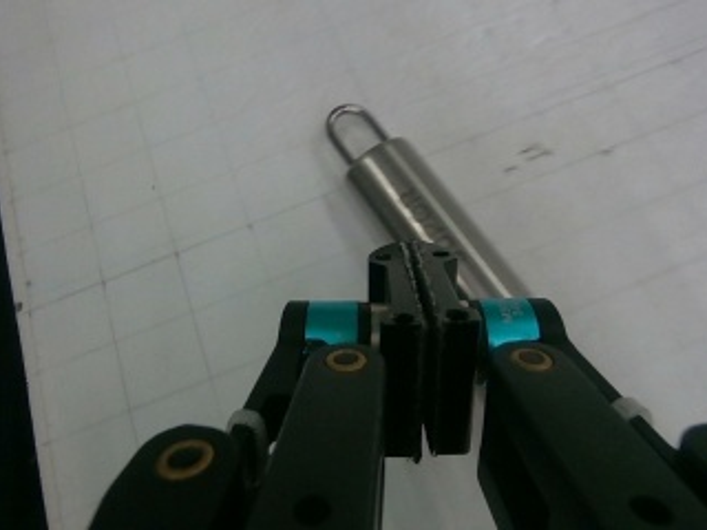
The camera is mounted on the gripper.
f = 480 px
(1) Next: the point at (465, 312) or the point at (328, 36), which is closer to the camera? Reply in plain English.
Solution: Of the point at (465, 312) and the point at (328, 36), the lower depth value goes to the point at (465, 312).
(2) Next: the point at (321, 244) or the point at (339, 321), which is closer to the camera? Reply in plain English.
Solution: Of the point at (321, 244) and the point at (339, 321), the lower depth value goes to the point at (339, 321).
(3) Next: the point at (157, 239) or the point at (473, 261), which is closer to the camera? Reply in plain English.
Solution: Of the point at (157, 239) and the point at (473, 261), the lower depth value goes to the point at (473, 261).
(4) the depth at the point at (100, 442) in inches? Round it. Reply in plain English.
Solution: From where the picture was taken, the point at (100, 442) is about 5 inches away.
